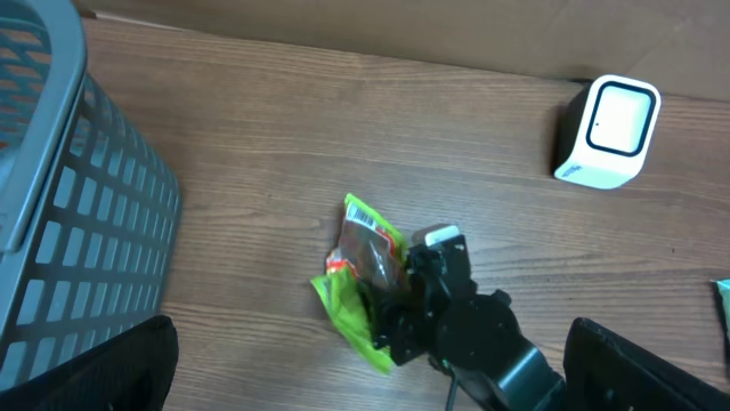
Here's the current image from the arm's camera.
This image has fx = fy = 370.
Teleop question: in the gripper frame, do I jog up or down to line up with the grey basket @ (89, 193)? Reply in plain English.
In gripper coordinates, pointing straight at the grey basket @ (89, 193) requires the gripper to move down.

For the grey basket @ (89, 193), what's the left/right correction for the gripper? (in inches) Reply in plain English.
The left/right displacement of the grey basket @ (89, 193) relative to the tool tip is 8.2 in left.

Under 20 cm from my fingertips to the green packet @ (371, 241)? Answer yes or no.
no

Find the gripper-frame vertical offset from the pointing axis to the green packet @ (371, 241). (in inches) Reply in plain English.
The up/down offset of the green packet @ (371, 241) from the tool axis, in the tool frame, is 6.2 in down.

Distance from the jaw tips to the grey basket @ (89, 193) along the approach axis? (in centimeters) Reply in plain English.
Ignoring sideways offset, the grey basket @ (89, 193) is ahead of the fingertips along the approach axis by 17.9 cm.

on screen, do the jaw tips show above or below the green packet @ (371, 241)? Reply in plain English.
The jaw tips appear below the green packet @ (371, 241) in the image.

